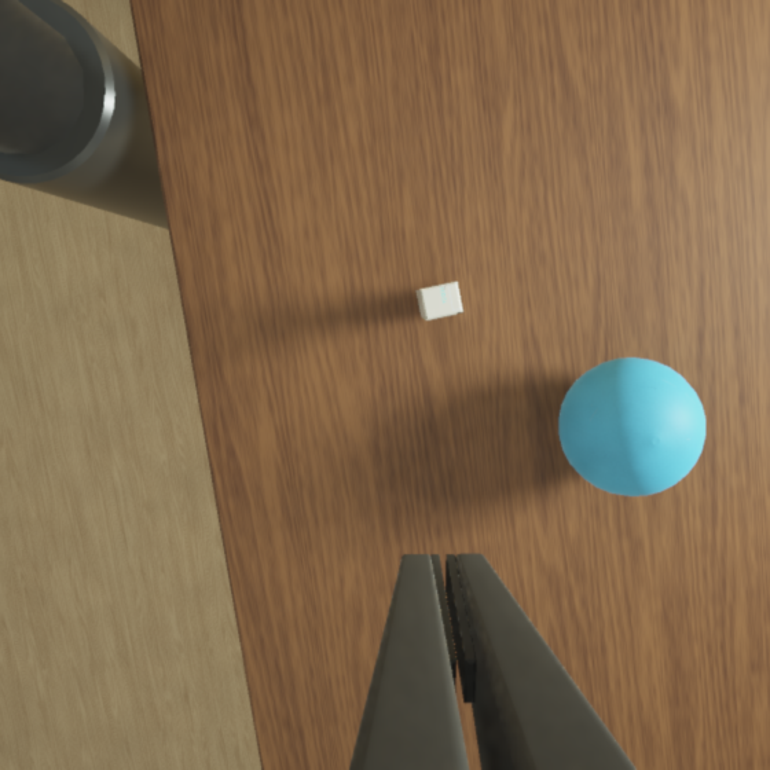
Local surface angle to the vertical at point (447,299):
90°
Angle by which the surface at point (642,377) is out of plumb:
36°
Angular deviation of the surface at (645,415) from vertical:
68°
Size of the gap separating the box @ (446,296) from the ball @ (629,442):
67 millimetres
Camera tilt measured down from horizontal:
83°
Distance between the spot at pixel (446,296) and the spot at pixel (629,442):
103 millimetres
